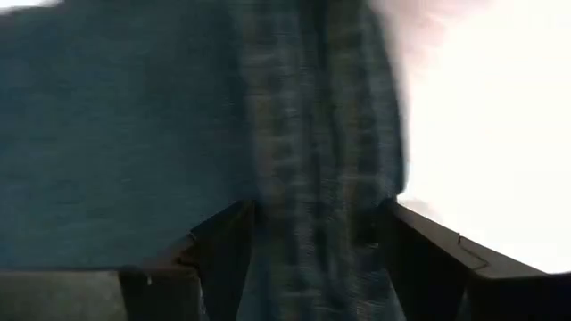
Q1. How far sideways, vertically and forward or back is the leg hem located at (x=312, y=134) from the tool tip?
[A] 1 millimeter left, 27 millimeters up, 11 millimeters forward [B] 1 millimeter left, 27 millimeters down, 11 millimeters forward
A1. A

